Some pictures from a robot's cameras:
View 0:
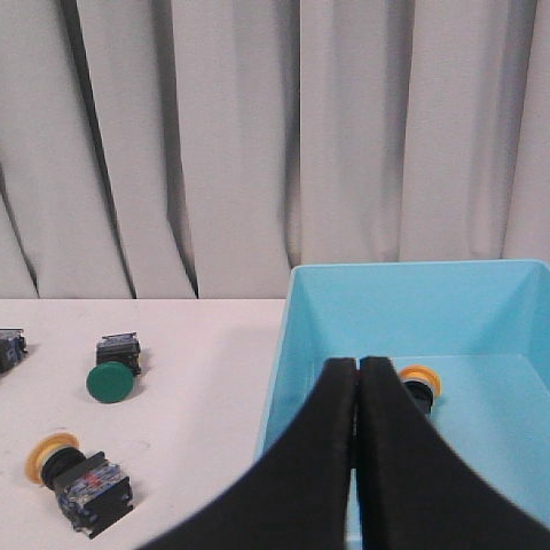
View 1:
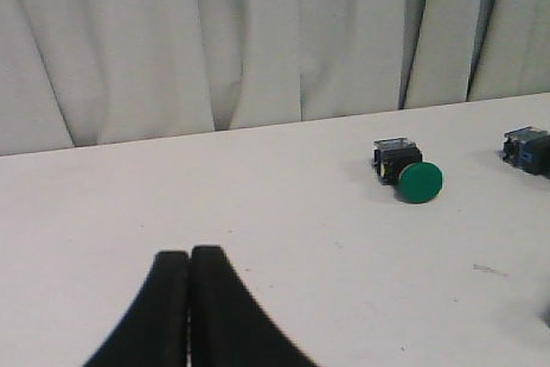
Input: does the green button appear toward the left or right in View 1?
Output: right
